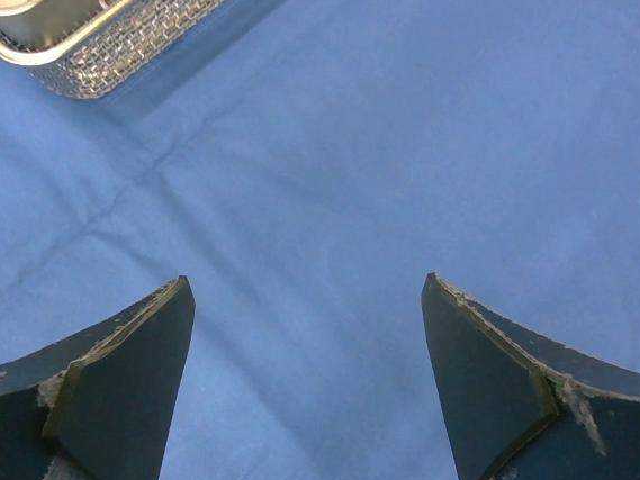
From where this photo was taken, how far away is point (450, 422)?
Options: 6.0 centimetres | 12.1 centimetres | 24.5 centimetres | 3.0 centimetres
12.1 centimetres
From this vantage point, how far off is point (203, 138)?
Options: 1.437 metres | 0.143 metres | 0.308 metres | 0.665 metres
0.308 metres
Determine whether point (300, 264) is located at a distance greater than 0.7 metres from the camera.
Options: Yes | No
No
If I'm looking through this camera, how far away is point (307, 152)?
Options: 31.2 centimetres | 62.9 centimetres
31.2 centimetres
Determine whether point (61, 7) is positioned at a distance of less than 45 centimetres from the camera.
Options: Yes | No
Yes
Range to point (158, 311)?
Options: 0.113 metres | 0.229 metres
0.113 metres
